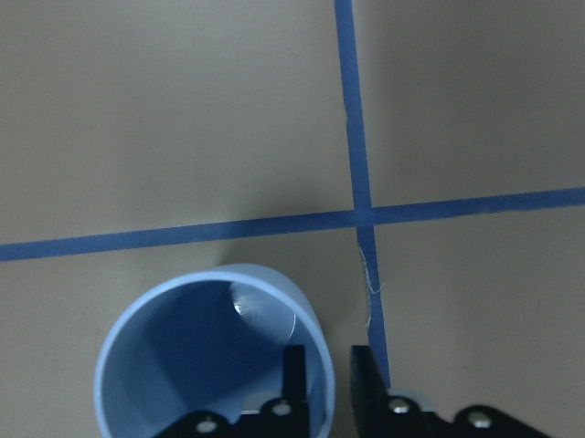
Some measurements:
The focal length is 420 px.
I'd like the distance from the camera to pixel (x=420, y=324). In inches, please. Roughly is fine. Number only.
9

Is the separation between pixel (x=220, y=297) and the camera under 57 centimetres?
Yes

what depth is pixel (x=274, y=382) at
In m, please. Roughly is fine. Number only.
0.22

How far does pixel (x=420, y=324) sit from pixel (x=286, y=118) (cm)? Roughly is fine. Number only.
14

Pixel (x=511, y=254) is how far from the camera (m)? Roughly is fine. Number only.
0.24

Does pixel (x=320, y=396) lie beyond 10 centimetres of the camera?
Yes

